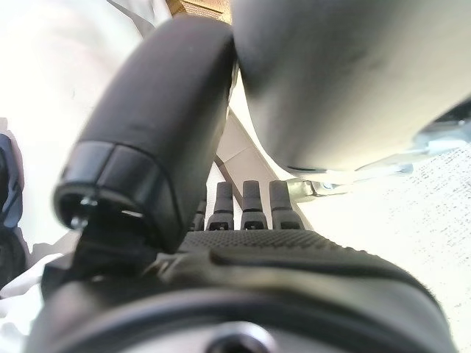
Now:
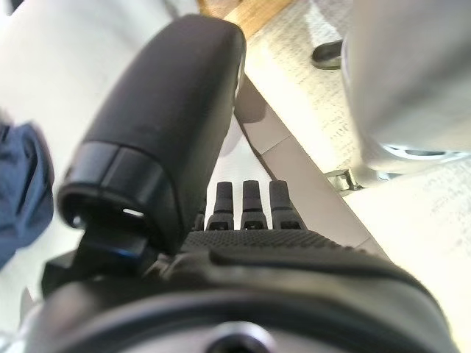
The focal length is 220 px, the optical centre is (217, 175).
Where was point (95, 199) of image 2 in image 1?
on the gripper
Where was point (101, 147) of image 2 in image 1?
on the gripper
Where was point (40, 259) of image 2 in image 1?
hidden
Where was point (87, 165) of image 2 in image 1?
on the gripper
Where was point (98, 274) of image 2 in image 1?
on the gripper
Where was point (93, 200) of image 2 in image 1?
on the gripper
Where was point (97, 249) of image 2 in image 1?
on the gripper
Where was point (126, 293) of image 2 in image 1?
on the gripper
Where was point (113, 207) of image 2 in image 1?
on the gripper
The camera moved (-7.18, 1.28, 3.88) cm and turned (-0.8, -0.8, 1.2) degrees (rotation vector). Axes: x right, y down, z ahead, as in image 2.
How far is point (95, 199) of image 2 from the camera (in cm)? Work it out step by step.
Match in image 1: it moves with the camera, so can't triangulate
Estimated depth ≈ 5.0 cm
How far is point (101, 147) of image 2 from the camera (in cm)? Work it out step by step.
Match in image 1: it moves with the camera, so can't triangulate
Estimated depth ≈ 5.3 cm
